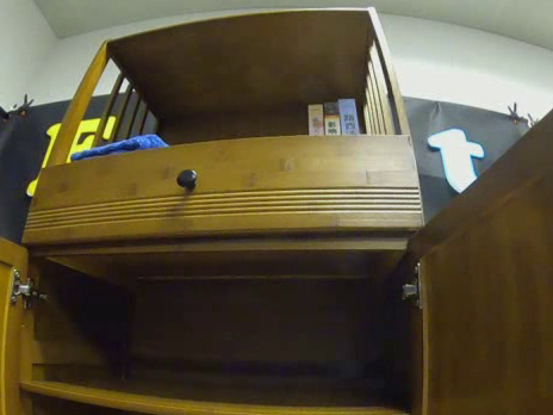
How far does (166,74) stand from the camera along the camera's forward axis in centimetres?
93.3

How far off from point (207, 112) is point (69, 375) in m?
0.85

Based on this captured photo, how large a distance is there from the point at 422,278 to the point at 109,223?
402mm

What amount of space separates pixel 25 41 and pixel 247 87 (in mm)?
1955

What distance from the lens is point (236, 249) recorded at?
46.1 centimetres

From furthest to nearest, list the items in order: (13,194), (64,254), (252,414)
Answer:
1. (13,194)
2. (64,254)
3. (252,414)

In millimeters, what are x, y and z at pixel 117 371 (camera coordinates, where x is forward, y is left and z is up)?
(619, 308, -338)

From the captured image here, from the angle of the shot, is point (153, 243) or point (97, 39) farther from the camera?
point (97, 39)

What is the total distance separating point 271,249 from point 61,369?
39.2 cm

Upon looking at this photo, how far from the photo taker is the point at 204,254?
491 mm

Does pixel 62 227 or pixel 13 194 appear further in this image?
pixel 13 194

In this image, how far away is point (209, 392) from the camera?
49.6 centimetres

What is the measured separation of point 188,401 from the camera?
0.41 m

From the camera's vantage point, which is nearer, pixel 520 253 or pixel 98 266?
pixel 520 253

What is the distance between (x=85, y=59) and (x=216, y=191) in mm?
2173

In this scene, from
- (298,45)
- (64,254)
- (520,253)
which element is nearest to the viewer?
(520,253)

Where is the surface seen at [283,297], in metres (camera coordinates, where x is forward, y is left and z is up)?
(0.704, -0.012, -0.192)

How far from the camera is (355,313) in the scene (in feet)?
2.24

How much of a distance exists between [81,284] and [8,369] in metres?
0.21

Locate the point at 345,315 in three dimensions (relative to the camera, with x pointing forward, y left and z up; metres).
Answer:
(0.682, -0.130, -0.226)

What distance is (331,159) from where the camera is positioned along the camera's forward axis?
502 mm

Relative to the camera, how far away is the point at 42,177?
22.08 inches

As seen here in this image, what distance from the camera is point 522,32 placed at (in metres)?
2.08
